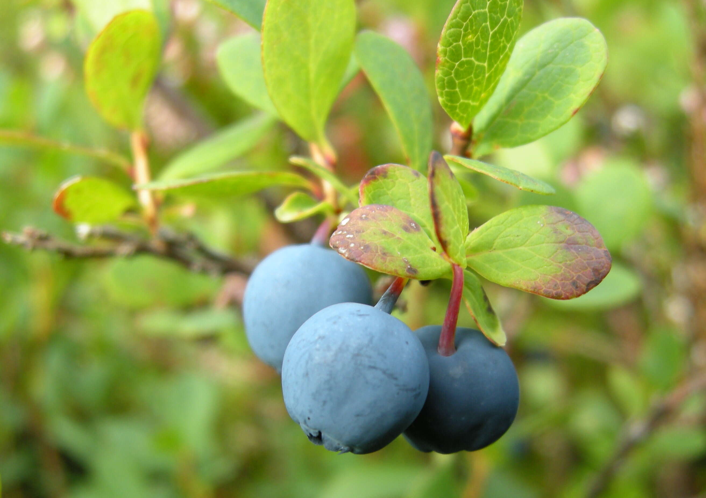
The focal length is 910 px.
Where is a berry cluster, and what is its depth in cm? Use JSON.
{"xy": [372, 362], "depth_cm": 5.4}
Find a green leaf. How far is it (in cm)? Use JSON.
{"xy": [226, 184], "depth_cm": 6.8}
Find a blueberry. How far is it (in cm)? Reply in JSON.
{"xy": [354, 377], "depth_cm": 5.4}
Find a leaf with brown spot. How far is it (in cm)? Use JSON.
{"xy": [539, 251], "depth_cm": 5.7}
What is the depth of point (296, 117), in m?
0.070
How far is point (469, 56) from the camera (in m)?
0.059
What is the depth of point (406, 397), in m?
0.054
